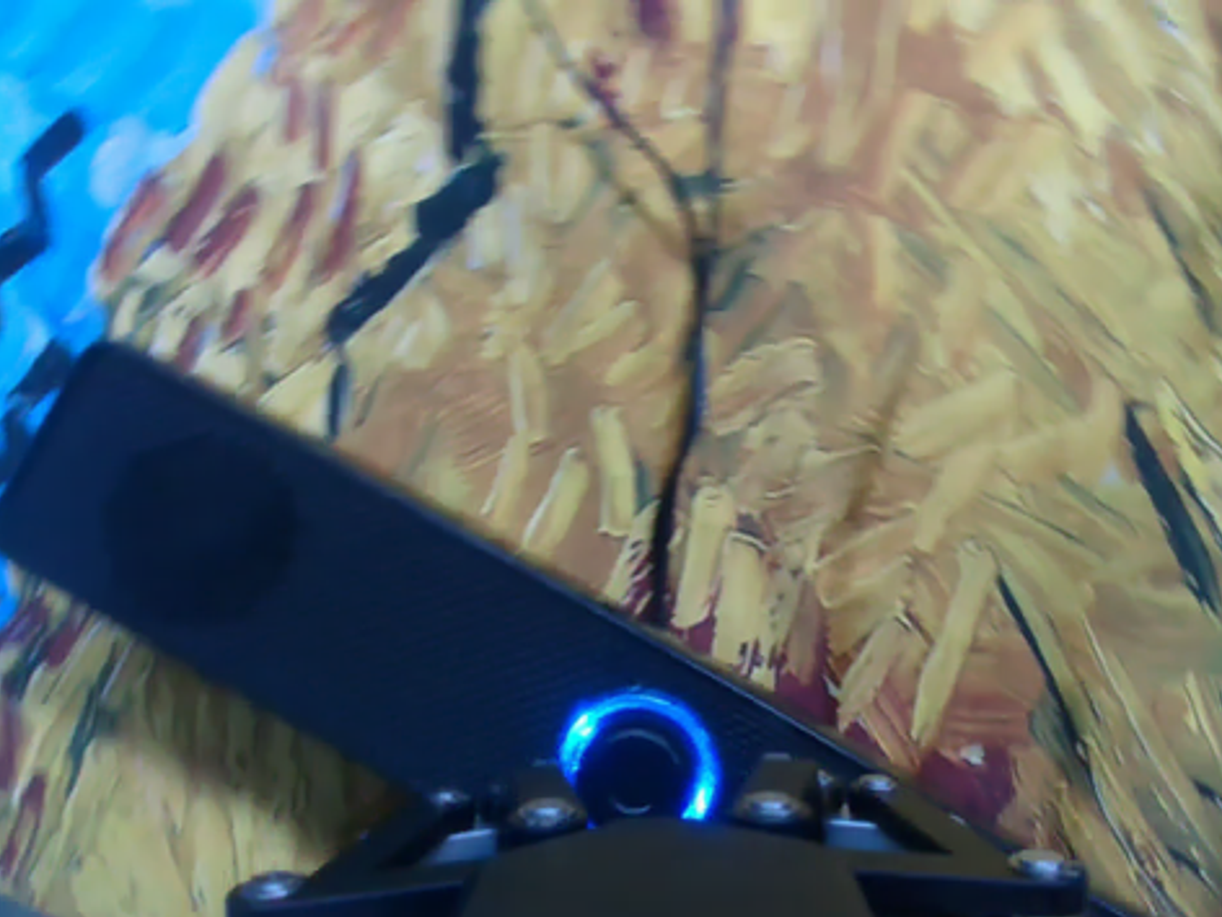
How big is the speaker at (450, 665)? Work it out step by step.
Actual span ≈ 17.0 cm
Endpoints: (38, 435), (709, 810)
Span in pixels = √((709 - 38)² + (810 - 435)²) = 769 px
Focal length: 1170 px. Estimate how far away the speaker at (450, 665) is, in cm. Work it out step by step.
Distance = focal length × actual span / span in pixels = 1170 × 17.0 / 769 = 25.9 cm
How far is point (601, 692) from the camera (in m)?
0.262
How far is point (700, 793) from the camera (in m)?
0.256
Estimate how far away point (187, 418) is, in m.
0.262
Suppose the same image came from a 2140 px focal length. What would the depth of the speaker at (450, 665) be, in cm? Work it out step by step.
Distance = focal length × actual span / span in pixels = 2140 × 17.0 / 769 = 47.3 cm
